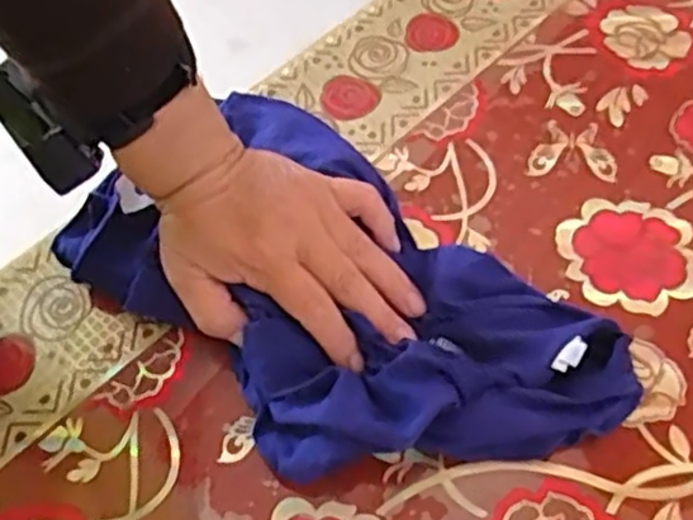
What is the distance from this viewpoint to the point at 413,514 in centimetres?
38.4

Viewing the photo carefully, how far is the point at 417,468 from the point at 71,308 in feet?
0.69

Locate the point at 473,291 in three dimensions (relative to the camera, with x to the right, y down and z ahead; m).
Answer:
(0.066, 0.016, 0.421)

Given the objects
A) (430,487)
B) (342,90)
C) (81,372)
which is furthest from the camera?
(342,90)

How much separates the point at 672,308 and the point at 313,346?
0.649 ft

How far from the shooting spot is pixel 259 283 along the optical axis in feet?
1.36

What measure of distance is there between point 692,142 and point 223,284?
11.93 inches

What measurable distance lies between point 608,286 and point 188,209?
232mm

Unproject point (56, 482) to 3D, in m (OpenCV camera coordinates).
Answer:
(-0.144, 0.110, 0.404)

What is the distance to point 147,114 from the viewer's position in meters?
0.40

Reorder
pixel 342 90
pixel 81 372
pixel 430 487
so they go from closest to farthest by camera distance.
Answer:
pixel 430 487
pixel 81 372
pixel 342 90

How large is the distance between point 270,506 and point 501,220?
0.21 metres

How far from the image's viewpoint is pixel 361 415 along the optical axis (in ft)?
1.22

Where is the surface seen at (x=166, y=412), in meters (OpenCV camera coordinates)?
(-0.093, 0.079, 0.419)

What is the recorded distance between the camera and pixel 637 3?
57.1 cm

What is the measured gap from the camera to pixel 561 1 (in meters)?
0.57

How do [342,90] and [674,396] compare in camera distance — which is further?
[342,90]

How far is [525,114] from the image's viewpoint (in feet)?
1.70

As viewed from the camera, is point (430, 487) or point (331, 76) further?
point (331, 76)

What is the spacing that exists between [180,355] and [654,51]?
368 mm

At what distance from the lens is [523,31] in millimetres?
560

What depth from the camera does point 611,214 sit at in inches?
18.64

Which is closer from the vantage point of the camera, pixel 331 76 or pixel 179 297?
pixel 179 297
